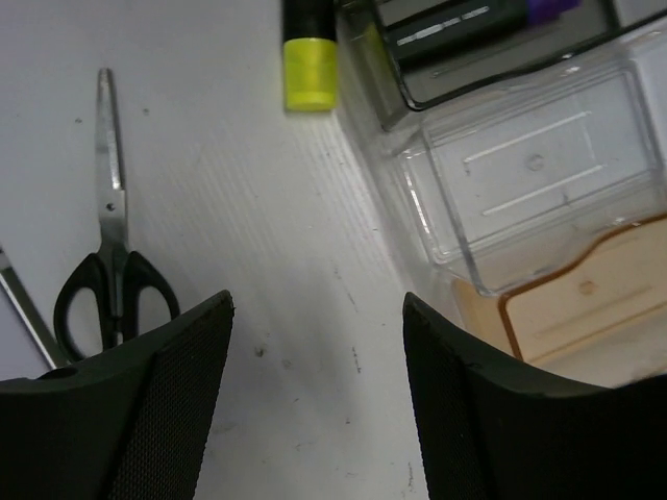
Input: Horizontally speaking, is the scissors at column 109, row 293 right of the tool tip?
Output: No
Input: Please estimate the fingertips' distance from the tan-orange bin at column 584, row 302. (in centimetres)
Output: 18 cm
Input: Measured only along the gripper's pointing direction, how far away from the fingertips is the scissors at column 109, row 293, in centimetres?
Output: 4 cm
